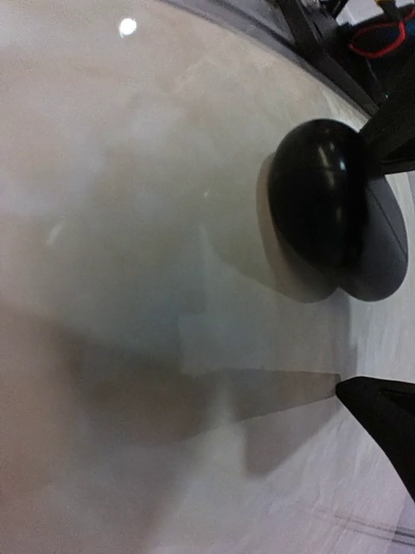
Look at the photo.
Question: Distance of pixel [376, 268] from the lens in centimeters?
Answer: 8.3 centimetres

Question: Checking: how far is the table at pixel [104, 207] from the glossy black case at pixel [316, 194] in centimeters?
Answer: 4.8 centimetres

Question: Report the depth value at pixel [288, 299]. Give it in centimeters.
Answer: 7.1 centimetres

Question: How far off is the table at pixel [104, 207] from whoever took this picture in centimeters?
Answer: 4.1 centimetres

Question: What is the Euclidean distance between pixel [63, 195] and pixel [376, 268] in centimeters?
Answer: 8.8 centimetres

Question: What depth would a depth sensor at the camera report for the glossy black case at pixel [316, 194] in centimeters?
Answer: 6.4 centimetres

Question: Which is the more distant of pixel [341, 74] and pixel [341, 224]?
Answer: Pixel [341, 74]

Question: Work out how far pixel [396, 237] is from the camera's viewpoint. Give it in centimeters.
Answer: 9.0 centimetres

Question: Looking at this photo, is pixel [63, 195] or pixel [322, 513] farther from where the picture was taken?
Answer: Pixel [322, 513]

